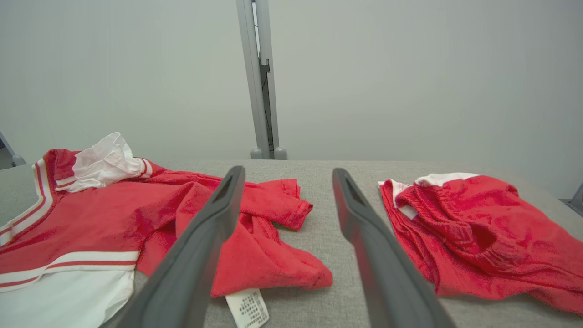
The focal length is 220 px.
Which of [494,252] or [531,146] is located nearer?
[494,252]

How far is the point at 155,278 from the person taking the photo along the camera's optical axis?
0.057 meters

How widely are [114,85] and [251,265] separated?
0.741 metres

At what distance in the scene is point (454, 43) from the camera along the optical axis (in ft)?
1.684

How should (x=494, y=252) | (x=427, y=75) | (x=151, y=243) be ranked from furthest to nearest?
(x=427, y=75) → (x=151, y=243) → (x=494, y=252)

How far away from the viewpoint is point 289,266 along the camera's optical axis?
0.167 m

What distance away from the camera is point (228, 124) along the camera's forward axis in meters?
0.668

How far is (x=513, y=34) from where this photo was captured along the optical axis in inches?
19.19

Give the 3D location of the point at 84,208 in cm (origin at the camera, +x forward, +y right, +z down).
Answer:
(26.3, -25.2, 5.8)

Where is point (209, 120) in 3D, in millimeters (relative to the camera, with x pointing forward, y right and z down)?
(666, -241, -123)

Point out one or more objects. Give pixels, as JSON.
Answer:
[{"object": "shirt", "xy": [114, 213]}]

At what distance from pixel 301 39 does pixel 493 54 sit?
46.5cm

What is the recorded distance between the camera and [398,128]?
629 mm

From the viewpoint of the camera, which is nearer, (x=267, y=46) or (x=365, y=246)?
(x=365, y=246)

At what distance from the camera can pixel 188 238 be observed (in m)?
0.068

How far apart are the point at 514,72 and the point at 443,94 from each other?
6.71 inches

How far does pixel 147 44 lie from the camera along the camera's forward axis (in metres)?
0.578

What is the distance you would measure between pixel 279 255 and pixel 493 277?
17.0 cm
